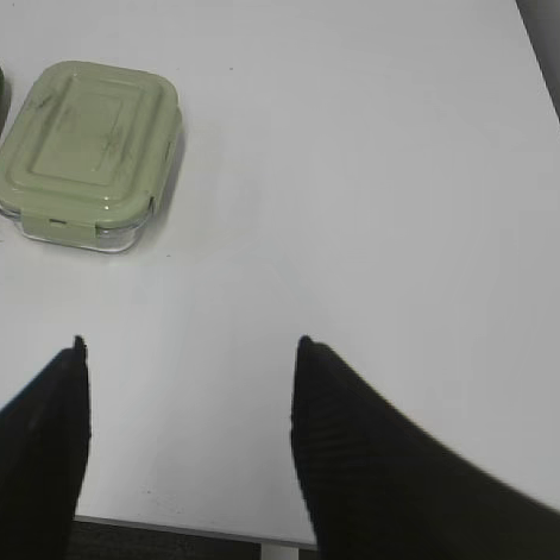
Q: How broad is the lunch box? [metres]
A: 0.111
